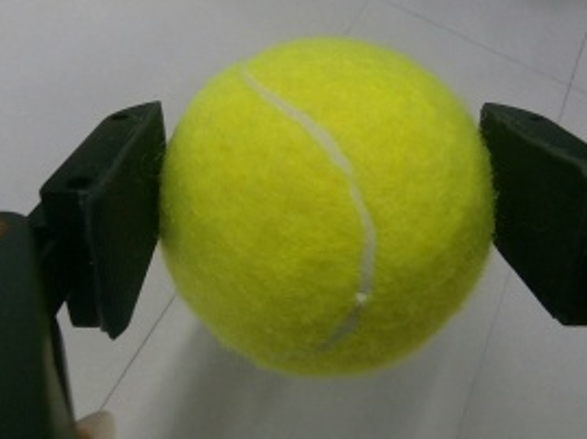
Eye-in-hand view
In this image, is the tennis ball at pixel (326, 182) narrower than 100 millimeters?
yep
